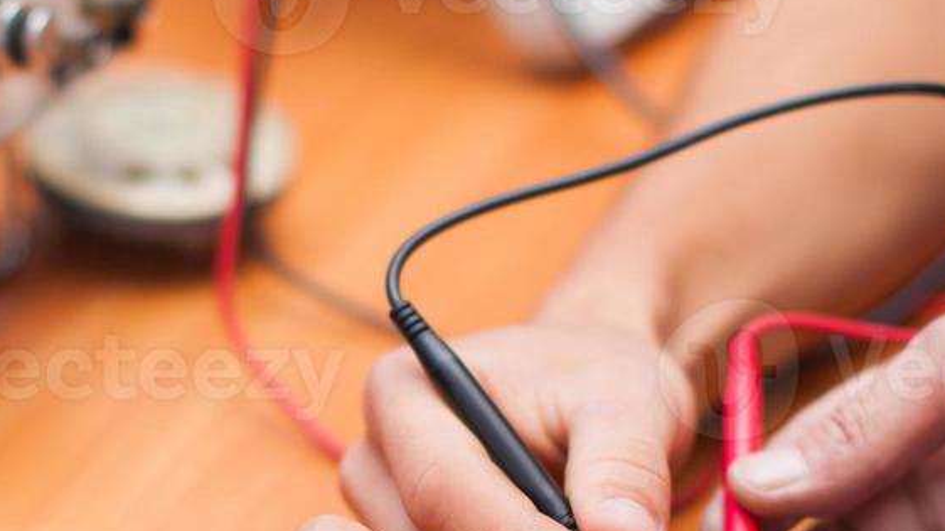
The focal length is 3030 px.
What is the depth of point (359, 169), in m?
0.881
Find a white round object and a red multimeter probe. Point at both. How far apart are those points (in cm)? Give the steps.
White round object: at (154, 152), depth ≈ 84.3 cm
Red multimeter probe: at (745, 521), depth ≈ 68.4 cm
Offset in the image plane ≈ 17.6 cm
Depth offset = 84.3 − 68.4 = 15.9 cm
Distance = √(offset in the image plane² + depth offset²) = √(17.6² + 15.9²) = 23.7 cm
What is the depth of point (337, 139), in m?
0.896
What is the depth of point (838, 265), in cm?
81.1
